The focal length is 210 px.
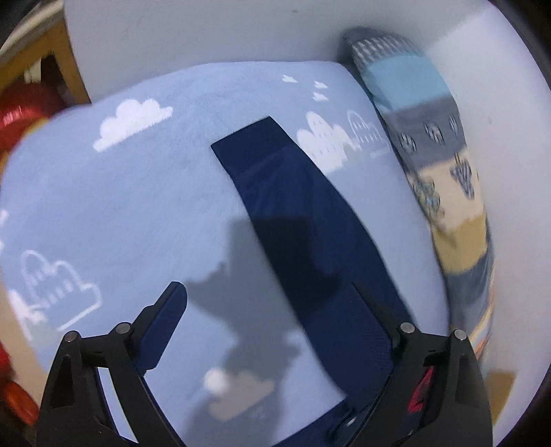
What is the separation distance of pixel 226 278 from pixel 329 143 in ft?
0.898

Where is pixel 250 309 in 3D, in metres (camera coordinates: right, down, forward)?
(-0.020, 0.102, 0.241)

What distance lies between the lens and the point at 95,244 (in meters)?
0.181

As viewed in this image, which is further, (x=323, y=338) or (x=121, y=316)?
(x=323, y=338)

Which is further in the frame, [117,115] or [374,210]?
[374,210]

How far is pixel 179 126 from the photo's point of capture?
0.793 feet

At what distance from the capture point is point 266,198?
0.865 feet

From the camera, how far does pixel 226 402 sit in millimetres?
208

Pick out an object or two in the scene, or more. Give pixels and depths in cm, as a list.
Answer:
- sheet (120, 206): 20.0 cm

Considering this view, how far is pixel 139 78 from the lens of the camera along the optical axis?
0.226 meters

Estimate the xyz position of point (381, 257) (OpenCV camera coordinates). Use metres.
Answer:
(0.201, 0.059, 0.335)

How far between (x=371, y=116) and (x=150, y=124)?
1.410 feet

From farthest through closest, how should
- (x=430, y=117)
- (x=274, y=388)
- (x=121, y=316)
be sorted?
(x=430, y=117) → (x=274, y=388) → (x=121, y=316)

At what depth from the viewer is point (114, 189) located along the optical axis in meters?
0.199

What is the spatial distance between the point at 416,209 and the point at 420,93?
25.5 cm

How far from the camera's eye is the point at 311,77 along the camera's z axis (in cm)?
35.2

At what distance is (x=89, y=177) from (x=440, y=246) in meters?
0.652

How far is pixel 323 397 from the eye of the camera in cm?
26.6
